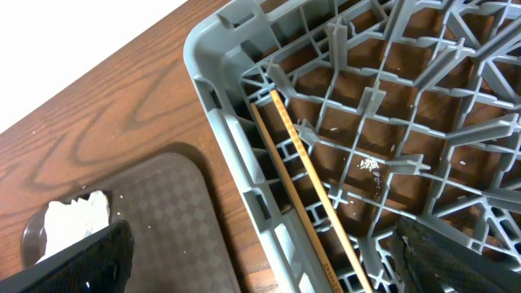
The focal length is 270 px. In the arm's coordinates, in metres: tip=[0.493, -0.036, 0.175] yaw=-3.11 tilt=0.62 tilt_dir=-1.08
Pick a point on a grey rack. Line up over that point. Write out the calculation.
Grey rack: at (239, 45)
Going straight down, the gripper lands at: (311, 201)
Error right in the picture: about -0.057 m
Error up in the picture: about 0.142 m
Picture right, in the arm's axes = (cos(yaw), sin(yaw)) = (cos(-3.11), sin(-3.11)) = (-1.000, -0.032)
Picture up, in the arm's axes = (-sin(yaw), cos(yaw)) = (0.032, -1.000)
Move = error right * picture right + error up * picture up = -0.057 * (-1.000, -0.032) + 0.142 * (0.032, -1.000) = (0.062, -0.140) m
New position = tip + move = (0.493, -0.036) + (0.062, -0.140) = (0.555, -0.176) m
Length of the move = sqrt(0.062^2 + (-0.140)^2) = 0.153 m
Lined up to begin with (within 0.02 m)? 0.153 >= 0.02, so no
